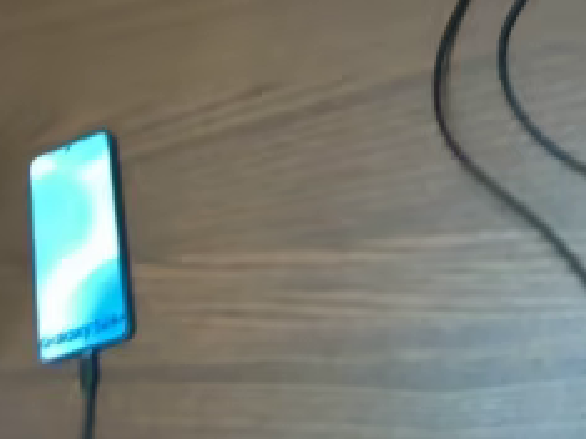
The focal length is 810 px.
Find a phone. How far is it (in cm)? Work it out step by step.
Pixel: (78, 215)
Edge pixels: (67, 144), (88, 352)
Span in pixels = √((88 − 67)² + (352 − 144)²) = 209 px
Actual span ≈ 15.8 cm
Depth = focal length × actual span / span in pixels = 810 × 15.8 / 209 = 61.2 cm
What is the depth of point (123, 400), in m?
0.534
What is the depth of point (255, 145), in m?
0.566
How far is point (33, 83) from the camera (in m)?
0.665
